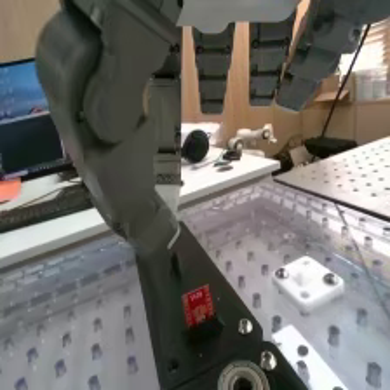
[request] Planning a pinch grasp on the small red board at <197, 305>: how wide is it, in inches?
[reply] Around 0.8 inches, I'd say.
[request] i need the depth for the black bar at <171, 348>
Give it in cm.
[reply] I'd estimate 15.6 centimeters.
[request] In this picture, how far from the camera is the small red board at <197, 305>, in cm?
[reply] 16.3 centimeters, roughly.
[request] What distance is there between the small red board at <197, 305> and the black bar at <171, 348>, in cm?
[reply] My estimate is 2.7 centimeters.
